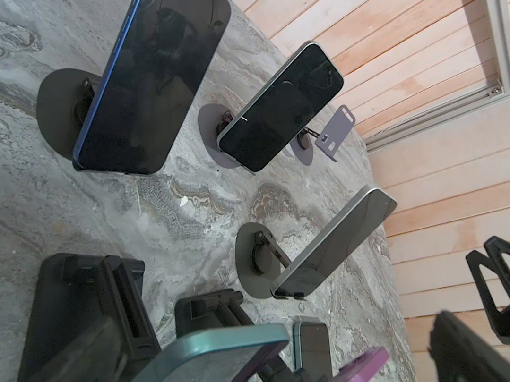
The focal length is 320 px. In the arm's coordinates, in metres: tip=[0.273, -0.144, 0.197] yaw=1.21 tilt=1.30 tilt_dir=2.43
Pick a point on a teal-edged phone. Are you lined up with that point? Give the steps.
Teal-edged phone: pixel (203, 358)
Where the gripper would land if it went straight down: (193, 342)
Offset right in the image ≈ 0.007 m
Offset up in the image ≈ -0.004 m
Image right, in the arm's axes = (cos(yaw), sin(yaw)) = (cos(1.21), sin(1.21)) = (0.353, 0.936)
Image up, in the arm's axes = (-sin(yaw), cos(yaw)) = (-0.936, 0.353)
Move = offset right × image right + offset up × image up = 0.007 × (0.353, 0.936) + (-0.004) × (-0.936, 0.353) = (0.006, 0.005) m
Goal = tip + move = (0.273, -0.144) + (0.006, 0.005) = (0.279, -0.139) m
Length of the move = √(0.006² + 0.005²) = 0.008 m
Lined up (within 0.02 m)? 0.008 < 0.02, so yes
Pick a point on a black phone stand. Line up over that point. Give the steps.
Black phone stand: pixel (104, 300)
Where the gripper would land if it went straight down: (193, 342)
Offset right in the image ≈ 0.013 m, ignoring height (the point only appears left of the landing spot because of the viewpoint)
Offset up in the image ≈ 0.032 m
Image right, in the arm's axes = (cos(yaw), sin(yaw)) = (cos(1.21), sin(1.21)) = (0.353, 0.936)
Image up, in the arm's axes = (-sin(yaw), cos(yaw)) = (-0.936, 0.353)
Move = offset right × image right + offset up × image up = 0.013 × (0.353, 0.936) + 0.032 × (-0.936, 0.353) = (-0.025, 0.023) m
Goal = tip + move = (0.273, -0.144) + (-0.025, 0.023) = (0.248, -0.121) m
Length of the move = √((-0.025)² + 0.023²) = 0.034 m
Already lined up (within 0.02 m)? 0.034 ≥ 0.02, so no
